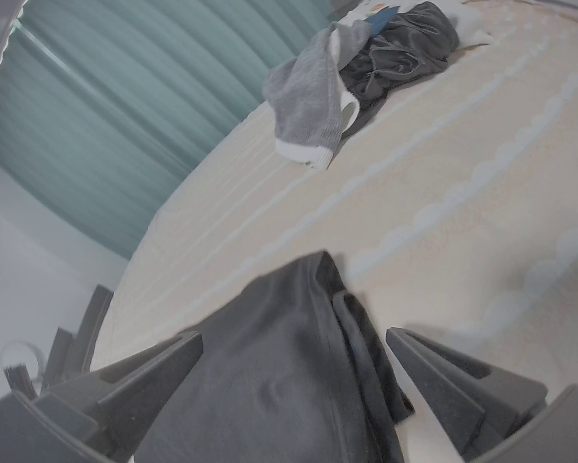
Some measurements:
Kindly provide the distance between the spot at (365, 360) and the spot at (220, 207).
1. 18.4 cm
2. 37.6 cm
2. 37.6 cm

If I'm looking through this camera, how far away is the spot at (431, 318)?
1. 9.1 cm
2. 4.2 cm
1. 9.1 cm

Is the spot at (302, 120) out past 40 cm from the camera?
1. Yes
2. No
2. No

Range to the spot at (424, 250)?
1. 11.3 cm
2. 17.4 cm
1. 11.3 cm

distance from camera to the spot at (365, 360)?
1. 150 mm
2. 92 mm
2. 92 mm

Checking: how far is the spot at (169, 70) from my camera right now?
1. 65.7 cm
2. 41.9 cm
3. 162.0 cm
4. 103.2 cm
4. 103.2 cm

